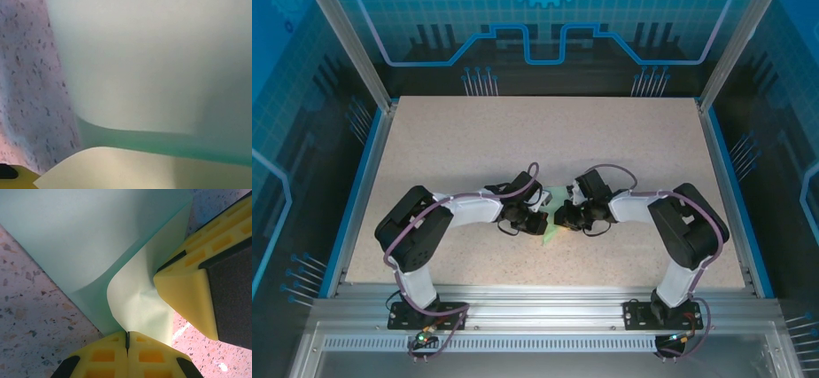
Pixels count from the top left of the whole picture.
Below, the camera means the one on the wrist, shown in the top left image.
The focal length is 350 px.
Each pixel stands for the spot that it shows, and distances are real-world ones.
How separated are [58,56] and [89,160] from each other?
0.036 m

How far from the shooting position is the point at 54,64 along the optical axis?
0.411 feet

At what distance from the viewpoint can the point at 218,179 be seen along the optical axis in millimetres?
80

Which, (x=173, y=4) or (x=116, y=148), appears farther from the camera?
(x=116, y=148)

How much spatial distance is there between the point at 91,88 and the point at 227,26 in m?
0.054

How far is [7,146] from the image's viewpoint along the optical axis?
0.606ft

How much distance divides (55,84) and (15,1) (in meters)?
0.034

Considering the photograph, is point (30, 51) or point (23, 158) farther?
point (23, 158)

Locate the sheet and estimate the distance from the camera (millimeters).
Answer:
(247, 20), 64 millimeters

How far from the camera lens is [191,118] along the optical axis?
82 millimetres

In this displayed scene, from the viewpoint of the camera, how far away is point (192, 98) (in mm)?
80

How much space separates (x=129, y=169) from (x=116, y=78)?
0.090ft

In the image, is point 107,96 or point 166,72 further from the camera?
point 107,96

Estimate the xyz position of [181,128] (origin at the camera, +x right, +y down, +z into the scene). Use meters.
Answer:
(0.014, 0.008, 0.085)

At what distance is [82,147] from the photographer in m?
0.126

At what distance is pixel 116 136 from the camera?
0.108m

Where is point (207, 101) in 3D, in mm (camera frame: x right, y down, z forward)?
(18, 2, 76)

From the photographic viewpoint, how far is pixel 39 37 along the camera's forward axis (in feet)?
0.420
